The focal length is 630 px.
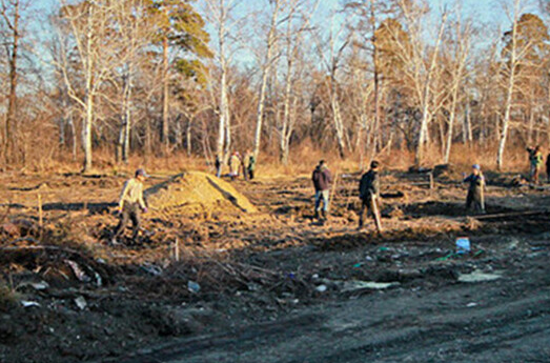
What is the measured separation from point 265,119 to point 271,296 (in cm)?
5678

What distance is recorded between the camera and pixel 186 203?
20.2 metres

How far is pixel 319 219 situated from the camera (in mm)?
17945

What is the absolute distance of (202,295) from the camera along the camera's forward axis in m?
9.49

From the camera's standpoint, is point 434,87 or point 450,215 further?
point 434,87

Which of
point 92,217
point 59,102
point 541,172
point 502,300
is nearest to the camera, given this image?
point 502,300

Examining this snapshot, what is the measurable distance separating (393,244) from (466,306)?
5.26 metres

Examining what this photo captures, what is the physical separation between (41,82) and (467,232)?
4112 centimetres

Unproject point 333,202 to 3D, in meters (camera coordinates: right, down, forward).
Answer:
(2.09, 0.73, 22.13)

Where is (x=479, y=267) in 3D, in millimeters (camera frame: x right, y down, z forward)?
(3782, 1598, 11508)

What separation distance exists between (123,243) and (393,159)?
34.5 m

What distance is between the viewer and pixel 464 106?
59.9 m

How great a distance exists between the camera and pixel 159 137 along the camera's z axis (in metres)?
66.1

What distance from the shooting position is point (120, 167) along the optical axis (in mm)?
38677

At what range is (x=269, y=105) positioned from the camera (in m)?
64.0

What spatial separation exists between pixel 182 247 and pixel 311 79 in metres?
51.2

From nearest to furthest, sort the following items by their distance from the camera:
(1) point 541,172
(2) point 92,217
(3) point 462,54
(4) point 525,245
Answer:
1. (4) point 525,245
2. (2) point 92,217
3. (1) point 541,172
4. (3) point 462,54

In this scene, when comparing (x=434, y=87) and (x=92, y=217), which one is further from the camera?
(x=434, y=87)

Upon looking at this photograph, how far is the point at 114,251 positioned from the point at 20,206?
9.73 meters

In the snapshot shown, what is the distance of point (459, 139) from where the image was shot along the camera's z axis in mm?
71843

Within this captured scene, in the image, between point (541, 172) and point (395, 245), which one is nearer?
point (395, 245)

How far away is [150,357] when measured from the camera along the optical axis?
705 cm

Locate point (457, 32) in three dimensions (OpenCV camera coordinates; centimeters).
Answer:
(1284, -1047, 4271)
